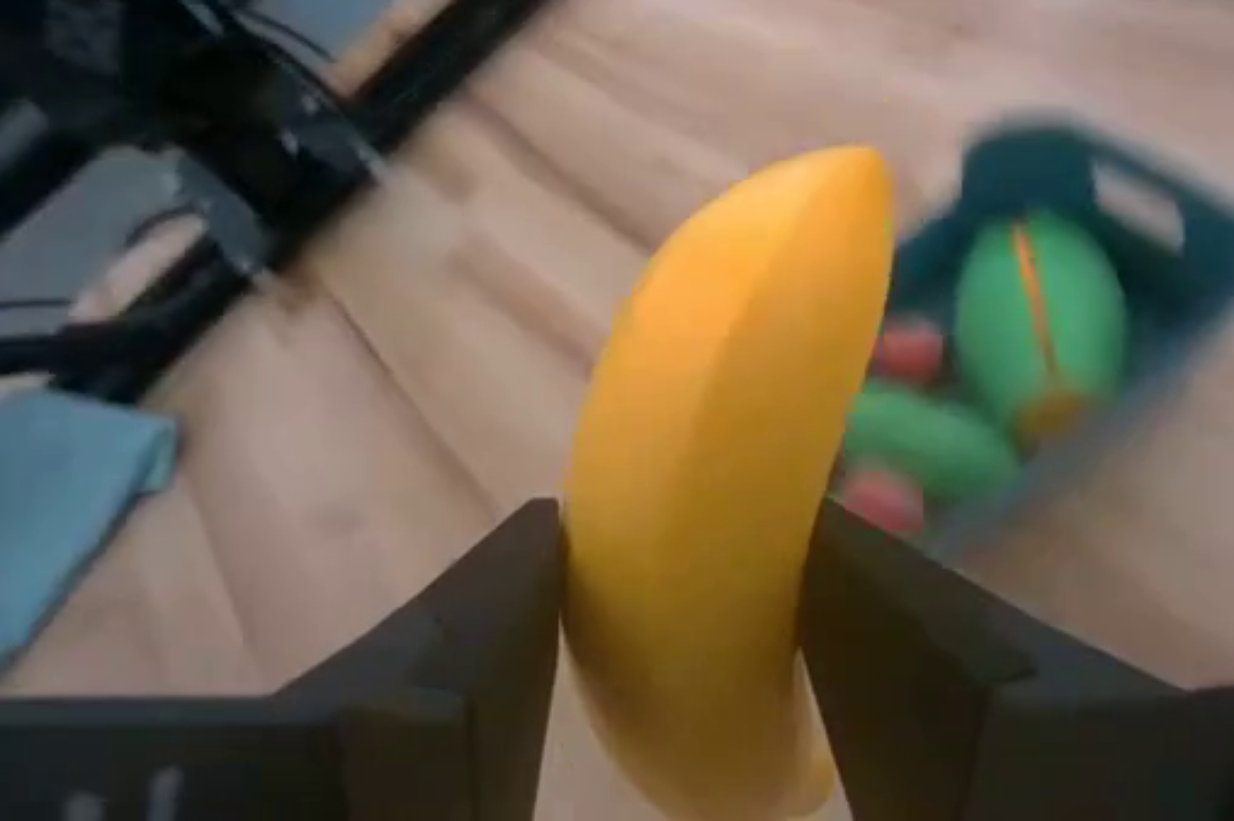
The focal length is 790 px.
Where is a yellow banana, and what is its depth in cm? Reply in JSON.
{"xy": [744, 333], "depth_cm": 8.1}
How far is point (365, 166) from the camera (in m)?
0.535
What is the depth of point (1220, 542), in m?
0.237
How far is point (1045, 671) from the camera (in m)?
0.060
